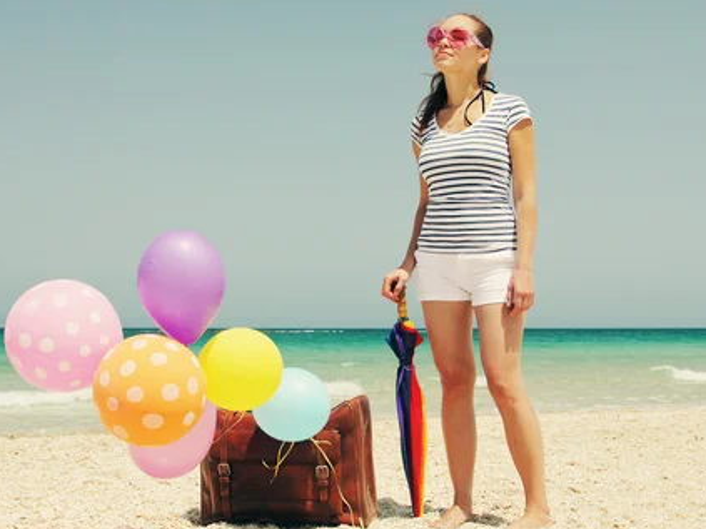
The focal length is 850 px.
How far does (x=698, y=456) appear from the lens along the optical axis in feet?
21.1

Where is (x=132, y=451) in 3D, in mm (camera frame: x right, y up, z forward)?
(-902, -766, 3449)

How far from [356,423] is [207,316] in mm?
920

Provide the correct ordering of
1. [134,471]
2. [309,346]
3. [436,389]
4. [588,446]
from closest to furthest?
[134,471], [588,446], [436,389], [309,346]

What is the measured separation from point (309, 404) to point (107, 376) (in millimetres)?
930

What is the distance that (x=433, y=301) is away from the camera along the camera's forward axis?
12.6 feet

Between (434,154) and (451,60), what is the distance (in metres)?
0.42

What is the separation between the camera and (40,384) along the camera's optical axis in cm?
330

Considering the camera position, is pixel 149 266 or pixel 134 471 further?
pixel 134 471

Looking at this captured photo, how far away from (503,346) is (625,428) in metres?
4.96

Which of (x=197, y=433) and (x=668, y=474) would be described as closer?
(x=197, y=433)

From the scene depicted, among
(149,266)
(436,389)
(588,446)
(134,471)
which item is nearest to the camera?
(149,266)

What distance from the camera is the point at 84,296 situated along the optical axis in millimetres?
3301

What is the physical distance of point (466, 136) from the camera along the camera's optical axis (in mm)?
3764

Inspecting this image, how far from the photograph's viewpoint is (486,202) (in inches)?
148

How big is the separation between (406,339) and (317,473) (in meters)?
0.74

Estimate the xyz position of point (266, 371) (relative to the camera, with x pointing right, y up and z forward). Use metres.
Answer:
(-0.35, -0.43, 3.40)

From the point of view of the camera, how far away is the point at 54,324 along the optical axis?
3.18 meters

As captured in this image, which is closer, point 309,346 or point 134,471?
point 134,471

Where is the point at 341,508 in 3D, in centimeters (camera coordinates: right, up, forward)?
(-5, -110, 387)

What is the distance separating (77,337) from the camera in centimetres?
320

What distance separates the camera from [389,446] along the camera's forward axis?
693 centimetres

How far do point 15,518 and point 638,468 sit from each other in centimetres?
401
